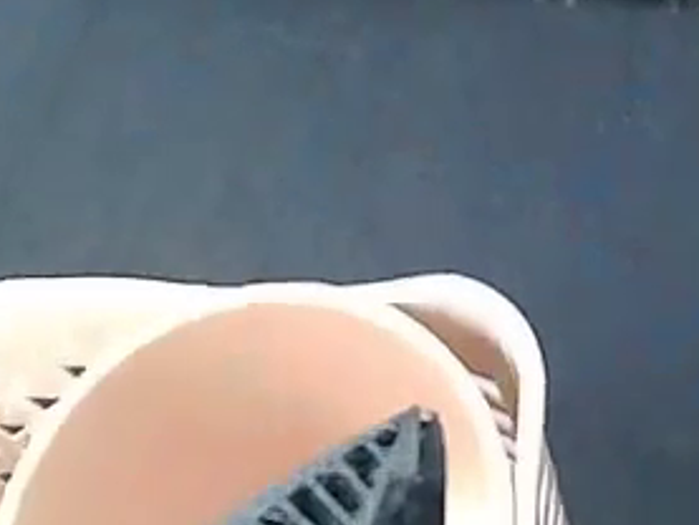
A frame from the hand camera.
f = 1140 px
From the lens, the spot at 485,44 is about 370 millimeters away.
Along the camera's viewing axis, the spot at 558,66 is 359 millimeters out.
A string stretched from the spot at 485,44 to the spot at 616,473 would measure 148 millimeters.
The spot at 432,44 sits 376 millimeters from the camera.
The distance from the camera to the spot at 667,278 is 320 millimeters.
